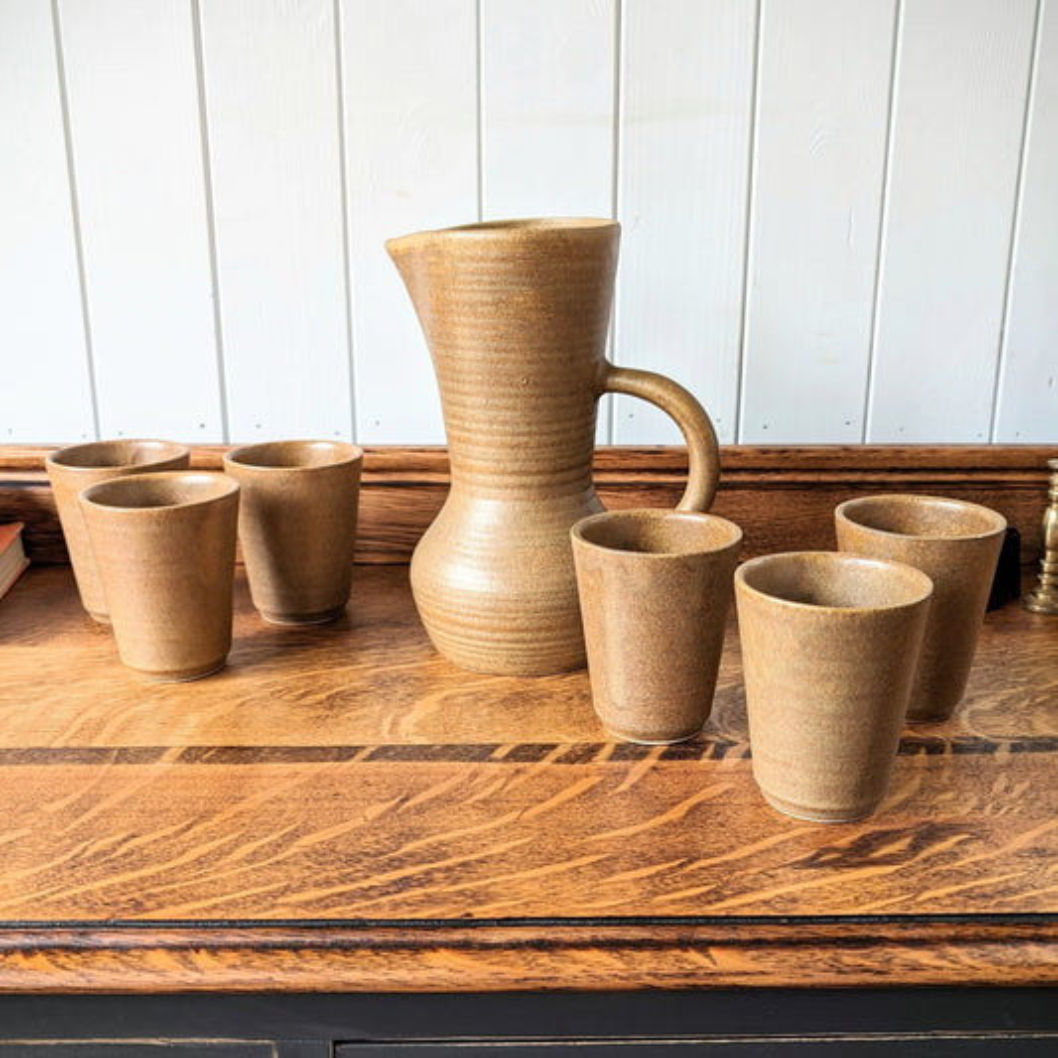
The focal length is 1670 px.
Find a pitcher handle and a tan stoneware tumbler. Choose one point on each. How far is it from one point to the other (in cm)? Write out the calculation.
Pitcher handle: at (685, 423), depth ≈ 87.0 cm
Tan stoneware tumbler: at (828, 675), depth ≈ 72.5 cm
Gap in the image plane ≈ 12.8 cm
Depth gap = 87.0 - 72.5 = 14.5 cm
Straight-line distance = sqrt(gap in the image plane^2 + depth gap^2) = sqrt(12.8^2 + 14.5^2) = 19.3 cm
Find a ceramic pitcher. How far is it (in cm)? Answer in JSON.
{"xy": [523, 429], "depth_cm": 86.9}
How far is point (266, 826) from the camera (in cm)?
75.3
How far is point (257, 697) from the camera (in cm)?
86.8
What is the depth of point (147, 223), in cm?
104.4
